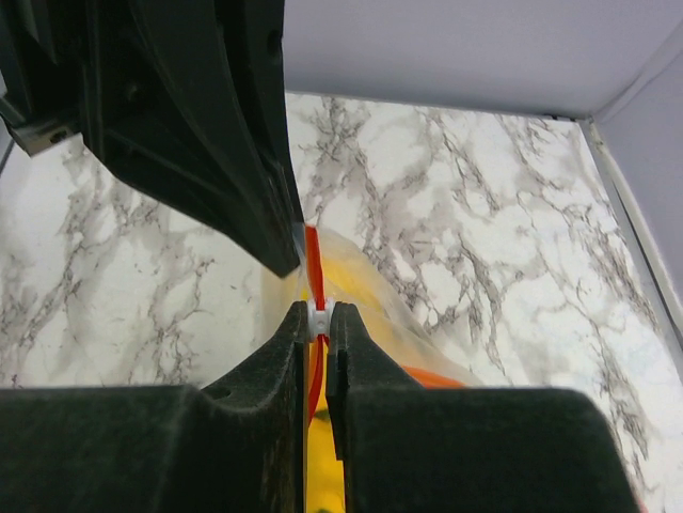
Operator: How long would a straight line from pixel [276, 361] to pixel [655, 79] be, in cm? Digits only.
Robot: 65.4
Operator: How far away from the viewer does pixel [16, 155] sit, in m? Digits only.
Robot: 0.434
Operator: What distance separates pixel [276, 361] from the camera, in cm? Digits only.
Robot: 9.1
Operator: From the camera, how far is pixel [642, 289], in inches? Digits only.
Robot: 18.9
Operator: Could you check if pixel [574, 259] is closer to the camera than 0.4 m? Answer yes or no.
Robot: No.
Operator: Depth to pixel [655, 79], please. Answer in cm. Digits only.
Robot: 53.1
